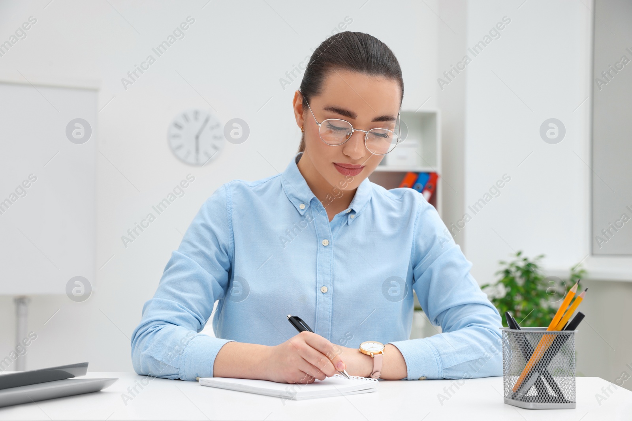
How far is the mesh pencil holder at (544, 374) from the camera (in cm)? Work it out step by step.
Edge pixels: (538, 327), (538, 409)
True span across the line of sight: about 12.4 cm
Apparent span = 409 - 327 = 82 px
Focal length: about 530 px
Depth = focal length * true span / apparent span = 530 * 12.4 / 82 = 80.1 cm
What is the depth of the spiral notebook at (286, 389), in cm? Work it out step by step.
Edge pixels: (201, 384), (377, 380)
True span across the line of sight: about 29.7 cm
Apparent span = sqrt((377 - 201)^2 + (384 - 380)^2) = 176 px
Depth = focal length * true span / apparent span = 530 * 29.7 / 176 = 89.4 cm
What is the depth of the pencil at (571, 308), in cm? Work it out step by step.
Edge pixels: (586, 288), (557, 330)
True span across the line of sight: about 7.9 cm
Apparent span = sqrt((586 - 557)^2 + (330 - 288)^2) = 51 px
Depth = focal length * true span / apparent span = 530 * 7.9 / 51 = 82.1 cm
